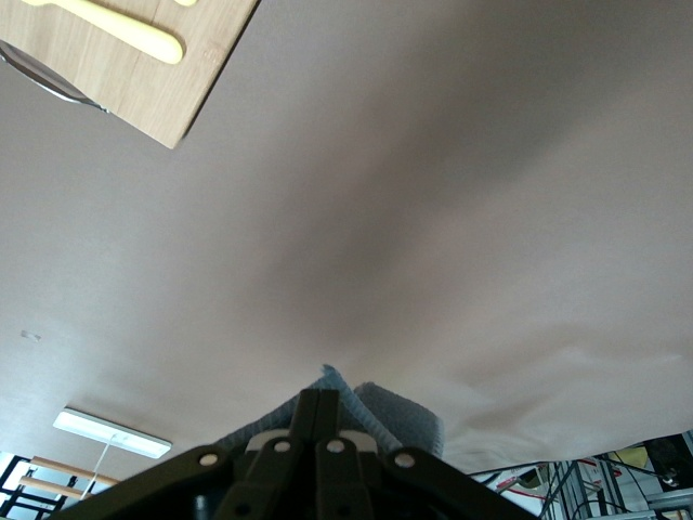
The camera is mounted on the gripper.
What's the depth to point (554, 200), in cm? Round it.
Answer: 41 centimetres
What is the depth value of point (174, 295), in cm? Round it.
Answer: 56 centimetres
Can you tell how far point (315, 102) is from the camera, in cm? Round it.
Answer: 36 centimetres
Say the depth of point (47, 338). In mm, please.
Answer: 672 millimetres
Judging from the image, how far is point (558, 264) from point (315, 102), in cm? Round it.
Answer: 31 centimetres
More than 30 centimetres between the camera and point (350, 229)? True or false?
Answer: true
